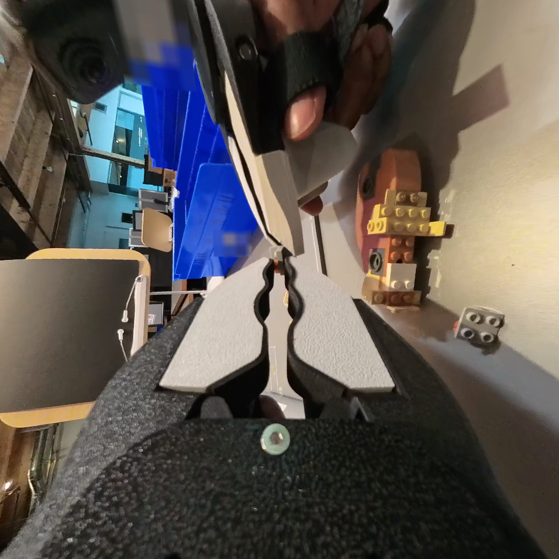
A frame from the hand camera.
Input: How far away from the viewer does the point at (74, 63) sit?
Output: 11.8 centimeters
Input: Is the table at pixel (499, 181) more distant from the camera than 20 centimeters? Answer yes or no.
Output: no
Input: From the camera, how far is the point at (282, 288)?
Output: 28.2 centimeters
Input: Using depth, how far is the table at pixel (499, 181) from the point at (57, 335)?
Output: 66.4 centimeters
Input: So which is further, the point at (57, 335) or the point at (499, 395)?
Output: the point at (57, 335)
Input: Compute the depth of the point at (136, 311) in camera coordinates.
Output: 49.6 centimeters
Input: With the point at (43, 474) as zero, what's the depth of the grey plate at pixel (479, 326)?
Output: -455.2 centimeters
